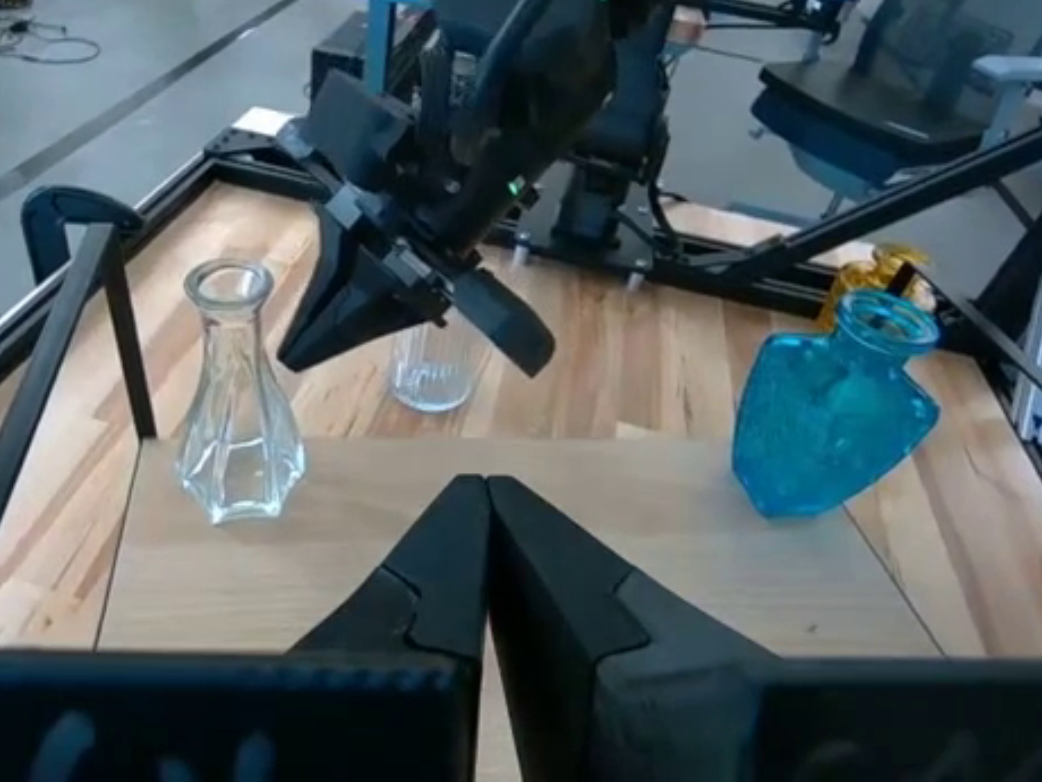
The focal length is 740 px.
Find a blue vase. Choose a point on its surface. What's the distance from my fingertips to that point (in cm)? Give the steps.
Where the fingertips would meet: at (494, 508), depth ≈ 11.0 cm
Blue vase: at (836, 411), depth ≈ 36.3 cm
Forward = object depth − fingertip depth = 36.3 − 11.0 = 25.3 cm
Right of the fingertips ≈ 19.5 cm
Down from the fingertips ≈ -0.3 cm
Straight-line distance = √(forward² + right² + down²) = √(25.3² + 19.5² + (-0.3)²) = 31.9 cm
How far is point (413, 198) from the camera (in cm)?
32.1
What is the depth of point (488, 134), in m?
0.31
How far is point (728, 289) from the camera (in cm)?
67.0
